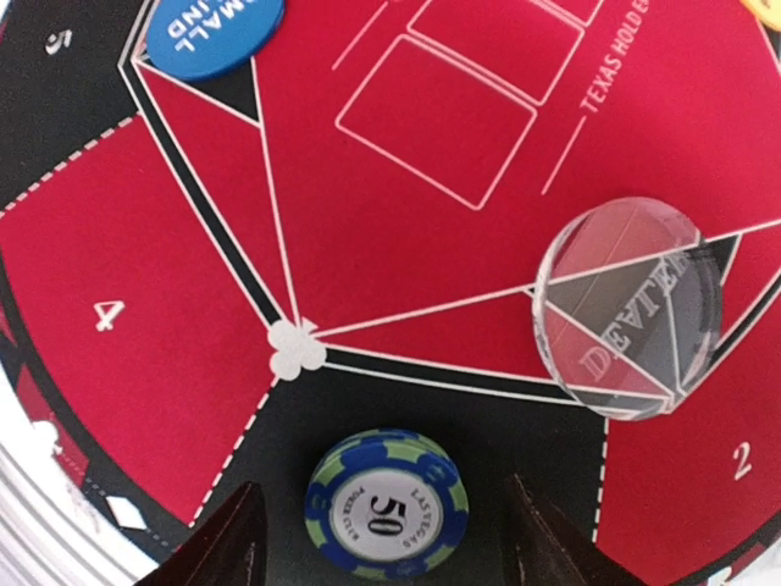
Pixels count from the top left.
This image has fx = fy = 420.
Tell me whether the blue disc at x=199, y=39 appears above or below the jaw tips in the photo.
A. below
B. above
B.
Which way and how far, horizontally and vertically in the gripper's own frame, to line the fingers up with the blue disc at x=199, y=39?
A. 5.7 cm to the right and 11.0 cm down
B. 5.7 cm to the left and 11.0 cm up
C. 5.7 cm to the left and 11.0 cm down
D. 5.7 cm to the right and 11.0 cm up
B.
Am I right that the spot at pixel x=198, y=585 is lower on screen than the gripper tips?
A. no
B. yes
B.
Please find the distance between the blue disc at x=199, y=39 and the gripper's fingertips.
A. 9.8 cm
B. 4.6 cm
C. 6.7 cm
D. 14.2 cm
D.
